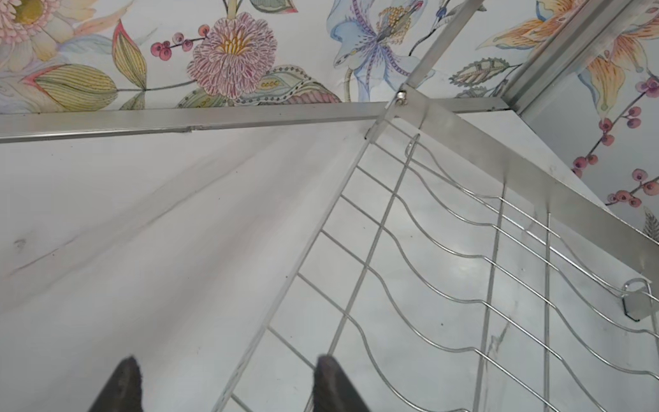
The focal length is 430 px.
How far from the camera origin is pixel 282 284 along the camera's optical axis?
30.5cm

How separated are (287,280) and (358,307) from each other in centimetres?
5.5

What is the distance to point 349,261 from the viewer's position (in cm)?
34.6

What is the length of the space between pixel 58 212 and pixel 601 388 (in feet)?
1.343

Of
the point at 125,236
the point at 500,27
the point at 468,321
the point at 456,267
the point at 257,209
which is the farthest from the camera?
the point at 500,27

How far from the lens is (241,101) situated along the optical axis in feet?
1.388

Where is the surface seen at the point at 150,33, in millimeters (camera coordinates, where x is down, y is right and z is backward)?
(-130, -145, -314)

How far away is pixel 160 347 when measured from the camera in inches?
9.56

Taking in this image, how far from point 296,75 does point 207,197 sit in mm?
189

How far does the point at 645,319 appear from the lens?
47.8cm

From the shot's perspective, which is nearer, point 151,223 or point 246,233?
point 151,223

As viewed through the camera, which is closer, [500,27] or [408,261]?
[408,261]

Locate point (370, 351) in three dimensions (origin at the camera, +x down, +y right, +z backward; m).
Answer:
(0.087, 0.022, -0.312)

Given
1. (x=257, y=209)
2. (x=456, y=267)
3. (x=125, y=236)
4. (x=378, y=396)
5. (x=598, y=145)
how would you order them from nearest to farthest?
(x=125, y=236)
(x=378, y=396)
(x=257, y=209)
(x=456, y=267)
(x=598, y=145)

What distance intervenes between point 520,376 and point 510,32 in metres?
0.401

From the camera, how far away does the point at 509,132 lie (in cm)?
58.8

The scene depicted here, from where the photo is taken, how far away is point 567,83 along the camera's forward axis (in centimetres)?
66.1

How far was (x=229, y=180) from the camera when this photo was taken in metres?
0.334

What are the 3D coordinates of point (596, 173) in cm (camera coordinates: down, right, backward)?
(-4.7, 33.7, -66.0)

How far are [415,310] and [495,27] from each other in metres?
0.381

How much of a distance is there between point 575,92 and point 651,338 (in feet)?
1.047

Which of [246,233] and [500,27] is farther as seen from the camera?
[500,27]

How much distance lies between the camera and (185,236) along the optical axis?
288mm
